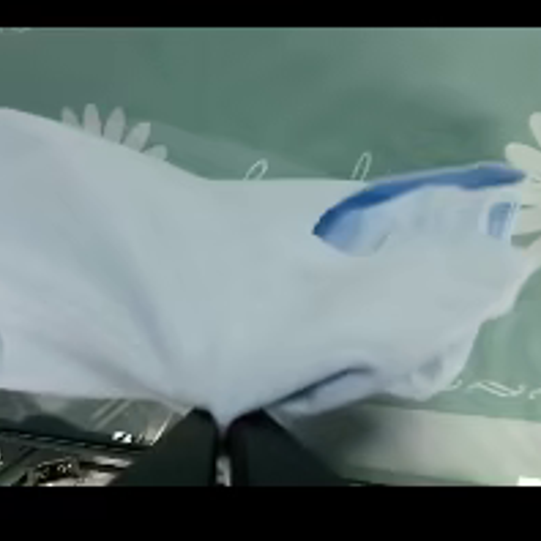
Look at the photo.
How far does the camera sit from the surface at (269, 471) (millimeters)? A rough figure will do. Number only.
138

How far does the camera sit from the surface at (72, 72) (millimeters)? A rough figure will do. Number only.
435

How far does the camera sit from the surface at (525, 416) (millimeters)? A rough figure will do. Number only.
376

